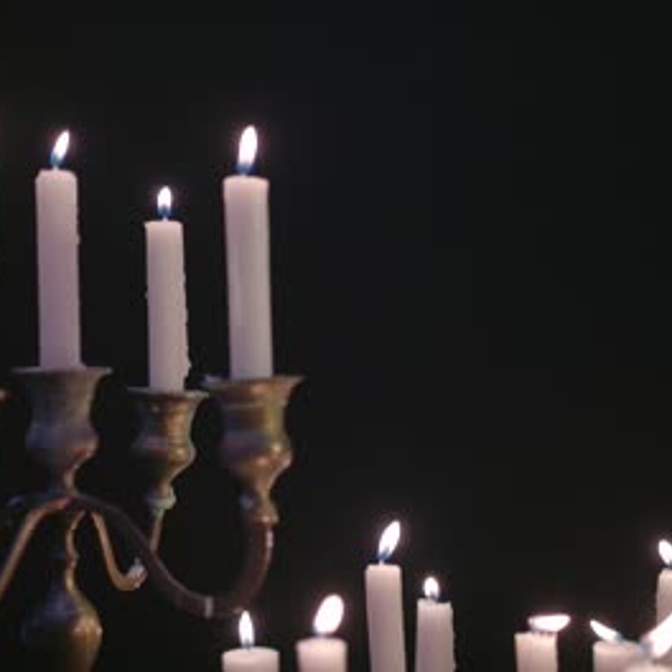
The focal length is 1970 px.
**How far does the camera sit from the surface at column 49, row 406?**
96.3 cm

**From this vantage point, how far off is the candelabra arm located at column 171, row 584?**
96.9 cm

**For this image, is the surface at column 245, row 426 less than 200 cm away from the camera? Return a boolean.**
true

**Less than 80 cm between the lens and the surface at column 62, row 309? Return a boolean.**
false

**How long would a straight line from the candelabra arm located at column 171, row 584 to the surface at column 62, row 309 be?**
14.7 cm

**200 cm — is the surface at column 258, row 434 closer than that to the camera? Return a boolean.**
true

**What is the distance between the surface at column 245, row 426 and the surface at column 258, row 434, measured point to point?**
0.7 cm

